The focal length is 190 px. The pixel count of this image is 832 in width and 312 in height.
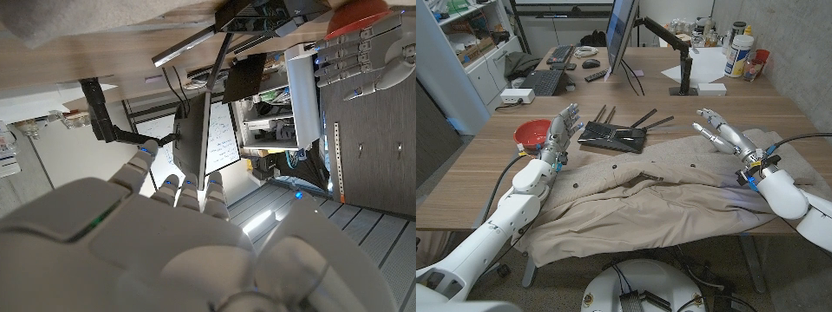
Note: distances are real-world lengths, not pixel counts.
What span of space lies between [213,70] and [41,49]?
0.914 feet

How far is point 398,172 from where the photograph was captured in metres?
1.659

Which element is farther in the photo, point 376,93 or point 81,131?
point 81,131

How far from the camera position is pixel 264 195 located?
2.955 metres

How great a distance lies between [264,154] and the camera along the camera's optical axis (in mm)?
2533

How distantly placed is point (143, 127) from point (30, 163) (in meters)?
1.024

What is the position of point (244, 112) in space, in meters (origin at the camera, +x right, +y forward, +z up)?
(0.506, 2.613, 0.553)

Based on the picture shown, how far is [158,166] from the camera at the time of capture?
2212 millimetres

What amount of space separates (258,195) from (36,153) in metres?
2.693

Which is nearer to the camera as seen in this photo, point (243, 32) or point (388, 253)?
point (243, 32)

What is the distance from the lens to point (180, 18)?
1.159ft

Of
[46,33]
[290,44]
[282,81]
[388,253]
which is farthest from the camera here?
[282,81]

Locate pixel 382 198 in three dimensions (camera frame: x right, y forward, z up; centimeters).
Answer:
(183.5, 183.9, -41.6)

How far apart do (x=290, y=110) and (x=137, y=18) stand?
2.165 meters

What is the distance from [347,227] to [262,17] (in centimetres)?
223.1

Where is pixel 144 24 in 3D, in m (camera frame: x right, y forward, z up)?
(-0.103, 0.335, 0.202)

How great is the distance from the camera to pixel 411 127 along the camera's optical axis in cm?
149.5

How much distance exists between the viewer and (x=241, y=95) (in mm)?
942

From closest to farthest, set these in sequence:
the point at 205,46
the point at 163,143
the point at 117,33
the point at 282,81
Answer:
the point at 117,33, the point at 205,46, the point at 163,143, the point at 282,81

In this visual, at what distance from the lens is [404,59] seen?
344 mm

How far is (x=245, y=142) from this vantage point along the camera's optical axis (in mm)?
2662

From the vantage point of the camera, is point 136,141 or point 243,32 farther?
point 136,141

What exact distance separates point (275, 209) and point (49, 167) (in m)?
2.580
